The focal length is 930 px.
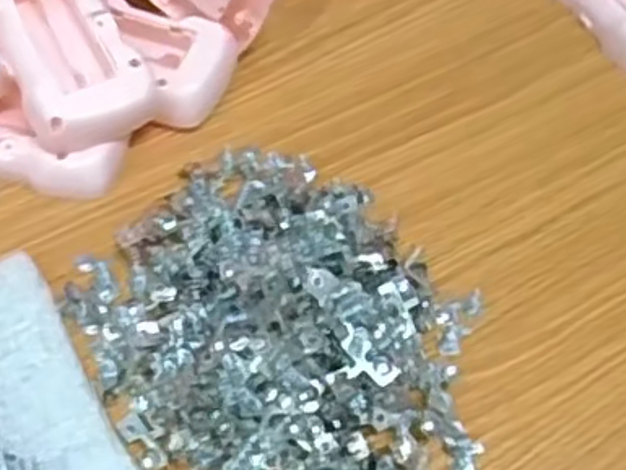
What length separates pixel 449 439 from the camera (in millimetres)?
334

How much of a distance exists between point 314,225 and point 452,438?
0.311 ft

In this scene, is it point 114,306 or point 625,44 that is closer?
point 114,306

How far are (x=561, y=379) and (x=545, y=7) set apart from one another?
21.7 centimetres

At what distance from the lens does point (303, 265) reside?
13.60 inches

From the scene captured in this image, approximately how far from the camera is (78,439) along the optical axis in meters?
0.309

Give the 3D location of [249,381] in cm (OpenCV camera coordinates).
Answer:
(-2.2, 4.9, 31.8)

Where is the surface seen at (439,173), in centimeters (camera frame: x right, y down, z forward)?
(5.5, -2.7, 41.1)

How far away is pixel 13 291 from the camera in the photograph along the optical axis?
339mm

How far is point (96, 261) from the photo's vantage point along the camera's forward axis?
359 mm

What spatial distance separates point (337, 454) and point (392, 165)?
0.465 feet

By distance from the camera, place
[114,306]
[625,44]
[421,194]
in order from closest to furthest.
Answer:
[114,306] → [421,194] → [625,44]

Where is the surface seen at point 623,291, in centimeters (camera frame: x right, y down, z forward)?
(12.5, 2.3, 38.4)

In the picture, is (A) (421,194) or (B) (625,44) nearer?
(A) (421,194)

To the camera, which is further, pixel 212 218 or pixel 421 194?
pixel 421 194

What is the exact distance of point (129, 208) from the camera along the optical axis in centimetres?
37.5

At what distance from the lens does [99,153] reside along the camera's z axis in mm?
374

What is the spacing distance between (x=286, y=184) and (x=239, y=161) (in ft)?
0.085

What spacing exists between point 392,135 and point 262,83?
6.4 centimetres

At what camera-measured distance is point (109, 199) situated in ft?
1.237

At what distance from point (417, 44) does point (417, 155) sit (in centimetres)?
7.4

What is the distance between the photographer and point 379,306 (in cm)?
34.3

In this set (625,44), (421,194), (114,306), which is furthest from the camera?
(625,44)
